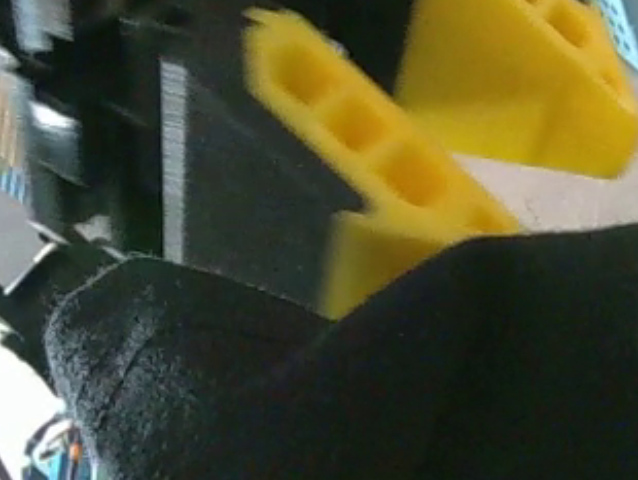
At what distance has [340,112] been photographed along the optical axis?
12.7 cm

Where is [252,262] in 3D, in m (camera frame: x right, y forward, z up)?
(-0.011, 0.133, -0.004)

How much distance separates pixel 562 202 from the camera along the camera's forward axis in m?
0.523

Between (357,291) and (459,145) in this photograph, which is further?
(459,145)

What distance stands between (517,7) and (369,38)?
0.129 feet

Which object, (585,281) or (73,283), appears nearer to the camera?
(585,281)

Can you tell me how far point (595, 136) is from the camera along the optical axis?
16.9 cm

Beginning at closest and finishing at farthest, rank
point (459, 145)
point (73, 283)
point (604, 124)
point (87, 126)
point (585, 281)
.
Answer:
1. point (585, 281)
2. point (87, 126)
3. point (604, 124)
4. point (459, 145)
5. point (73, 283)

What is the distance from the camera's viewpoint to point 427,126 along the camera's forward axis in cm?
19.4

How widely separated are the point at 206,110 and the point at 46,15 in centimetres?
4.0

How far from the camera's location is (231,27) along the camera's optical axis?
0.424 feet

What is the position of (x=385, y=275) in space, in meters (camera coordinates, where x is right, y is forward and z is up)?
(0.010, 0.120, -0.005)

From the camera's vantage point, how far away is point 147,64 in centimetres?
12.9

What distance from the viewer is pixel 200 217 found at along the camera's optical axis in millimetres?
135

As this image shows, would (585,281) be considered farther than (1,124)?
No

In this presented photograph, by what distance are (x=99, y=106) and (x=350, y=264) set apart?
0.056m

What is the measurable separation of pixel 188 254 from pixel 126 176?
23 millimetres

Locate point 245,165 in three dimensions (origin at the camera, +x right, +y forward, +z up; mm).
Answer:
(-11, 122, 11)

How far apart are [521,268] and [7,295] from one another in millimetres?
423

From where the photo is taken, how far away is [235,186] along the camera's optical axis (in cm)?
12.6

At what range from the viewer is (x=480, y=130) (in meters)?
0.186

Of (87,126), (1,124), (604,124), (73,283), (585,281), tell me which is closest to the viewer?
(585,281)

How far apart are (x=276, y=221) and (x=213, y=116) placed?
18mm
